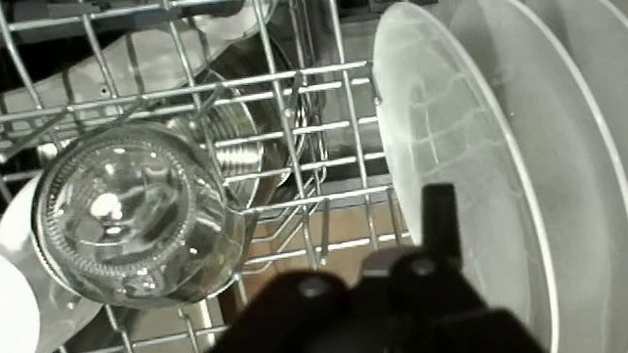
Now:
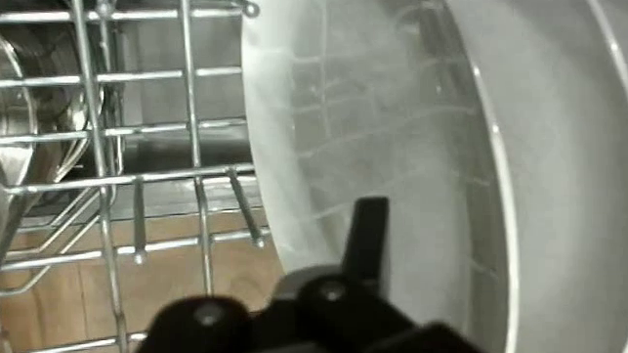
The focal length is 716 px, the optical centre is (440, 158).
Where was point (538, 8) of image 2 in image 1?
[562, 90]
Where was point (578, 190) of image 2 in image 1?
[602, 215]
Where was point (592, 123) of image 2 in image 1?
[601, 171]
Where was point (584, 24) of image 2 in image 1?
[585, 107]
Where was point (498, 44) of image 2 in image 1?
[543, 111]
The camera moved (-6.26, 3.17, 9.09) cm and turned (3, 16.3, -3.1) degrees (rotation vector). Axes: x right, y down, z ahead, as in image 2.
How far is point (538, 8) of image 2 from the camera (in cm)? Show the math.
Match in image 1: (562, 90)
Lens distortion: small
Corrected for the turn = (562, 90) rotated by (-3, -16.3, 3.1) degrees = (359, 129)
Disparity in x = 359 - 538 = -179 px
Pixels from centre = 359 - 440 = -81 px
Depth = (focal length * move right - pixels from centre * move ahead) / disparity = (716 * (-6.26) - (-81) * 9.09) / (-179) = (-4482.16 - (-736.29)) / (-179) = -3745.87 / (-179) = 20.9 cm
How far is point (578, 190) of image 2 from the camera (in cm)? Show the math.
Match in image 1: (602, 215)
Lens distortion: small
Corrected for the turn = (602, 215) rotated by (-3, -16.3, 3.1) degrees = (392, 255)
Disparity in x = 392 - 578 = -186 px
Pixels from centre = 392 - 440 = -48 px
Depth = (focal length * move right - pixels from centre * move ahead) / disparity = (716 * (-6.26) - (-48) * 9.09) / (-186) = (-4482.16 - (-436.32)) / (-186) = -4045.84 / (-186) = 21.8 cm
